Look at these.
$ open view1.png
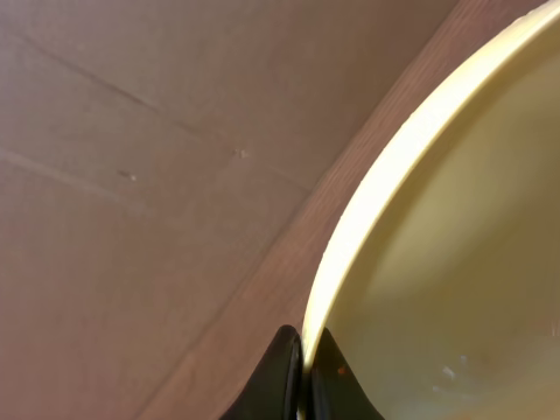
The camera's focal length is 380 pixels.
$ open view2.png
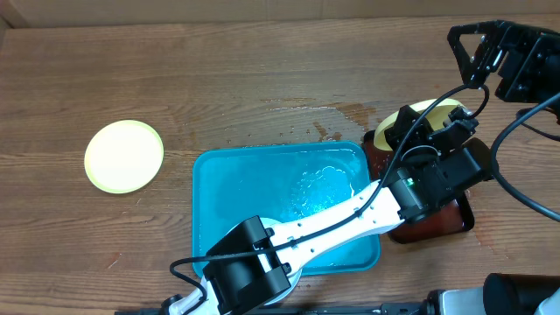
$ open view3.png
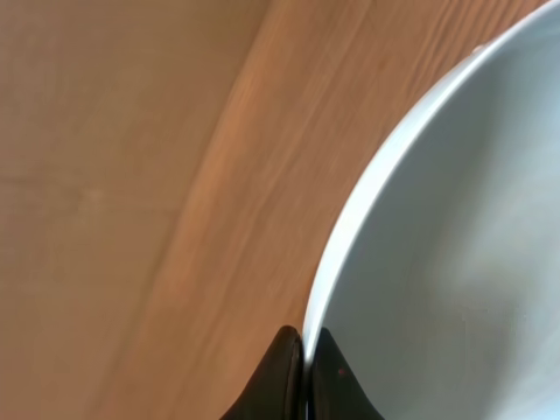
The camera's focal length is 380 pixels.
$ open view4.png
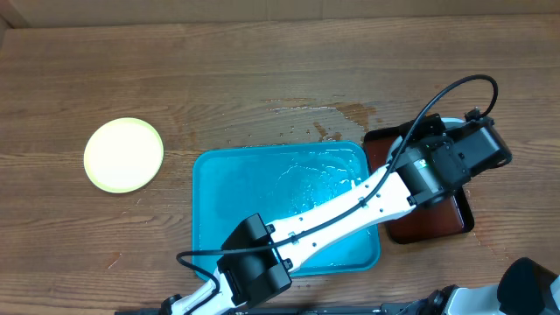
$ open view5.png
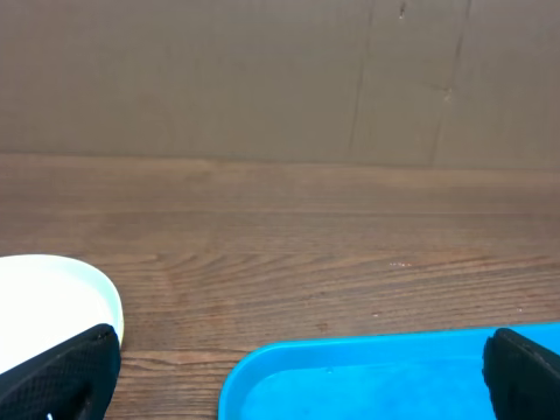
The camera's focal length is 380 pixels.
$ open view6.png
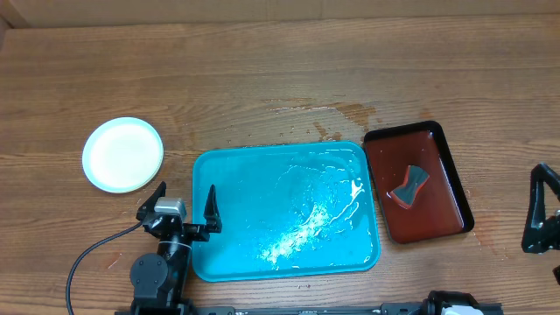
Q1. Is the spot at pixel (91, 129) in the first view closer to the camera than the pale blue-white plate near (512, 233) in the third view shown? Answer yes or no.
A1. no

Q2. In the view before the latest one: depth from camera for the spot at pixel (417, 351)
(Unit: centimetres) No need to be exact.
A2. 29 centimeters

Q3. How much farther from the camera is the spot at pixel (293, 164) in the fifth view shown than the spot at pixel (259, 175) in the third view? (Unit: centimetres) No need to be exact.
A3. 17 centimeters

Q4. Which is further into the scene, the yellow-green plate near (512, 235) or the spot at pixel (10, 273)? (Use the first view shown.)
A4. the spot at pixel (10, 273)

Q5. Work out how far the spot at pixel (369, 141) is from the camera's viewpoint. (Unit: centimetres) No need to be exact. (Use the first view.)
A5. 50 centimeters

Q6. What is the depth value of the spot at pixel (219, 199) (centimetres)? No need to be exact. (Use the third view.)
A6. 51 centimeters

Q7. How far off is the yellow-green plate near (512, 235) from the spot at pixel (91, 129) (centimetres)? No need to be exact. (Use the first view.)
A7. 47 centimeters

